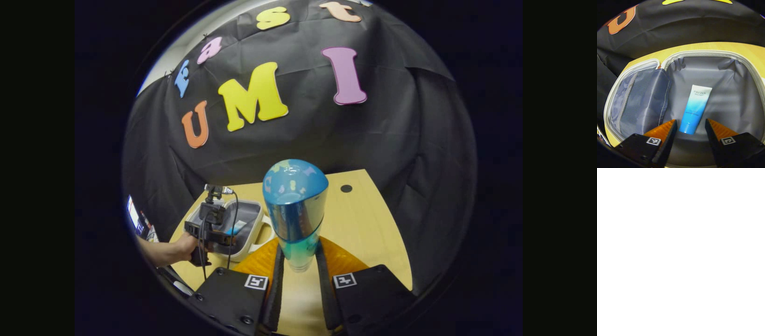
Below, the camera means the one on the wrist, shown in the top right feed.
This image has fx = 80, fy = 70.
How much is the width of the white-and-blue tube seen at (x=695, y=108) in inches? Use a full sentence.
Answer: The white-and-blue tube seen at (x=695, y=108) has a width of 1.5 in.
What's the z-distance of the suitcase seen at (x=757, y=79) from the camera in inches? Use a full sentence.
Answer: The distance from the camera to the suitcase seen at (x=757, y=79) comes out to 4.7 in.
distance camera the white-and-blue tube seen at (x=695, y=108)
Give it in inches. Use a full sentence.
Answer: The estimated depth of the white-and-blue tube seen at (x=695, y=108) from the camera is 5.7 in.
